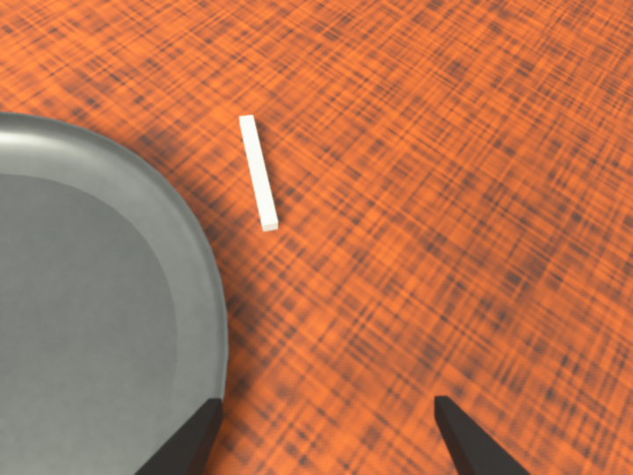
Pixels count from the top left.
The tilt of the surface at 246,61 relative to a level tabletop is 0 deg.
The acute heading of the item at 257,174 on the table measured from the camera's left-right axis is 76 deg.
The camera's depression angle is 65 deg.
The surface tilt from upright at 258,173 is 90 deg.
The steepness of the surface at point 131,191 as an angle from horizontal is 25 deg.
